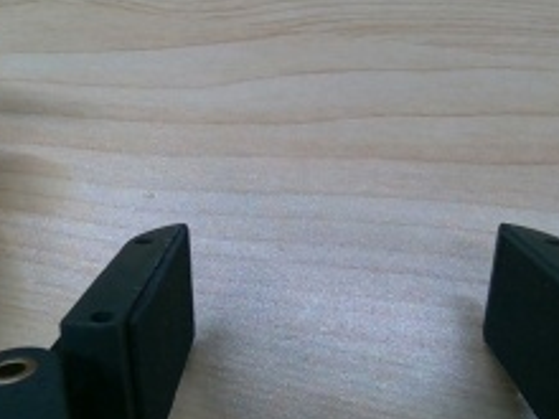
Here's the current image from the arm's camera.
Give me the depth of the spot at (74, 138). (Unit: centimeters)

about 14.3 centimeters

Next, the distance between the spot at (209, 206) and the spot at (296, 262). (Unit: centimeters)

about 2.5 centimeters

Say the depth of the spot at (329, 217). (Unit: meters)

about 0.126 meters

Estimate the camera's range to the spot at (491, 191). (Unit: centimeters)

about 12.6 centimeters

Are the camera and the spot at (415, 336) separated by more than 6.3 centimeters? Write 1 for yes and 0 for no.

1

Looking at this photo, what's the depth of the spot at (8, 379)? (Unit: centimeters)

about 6.2 centimeters

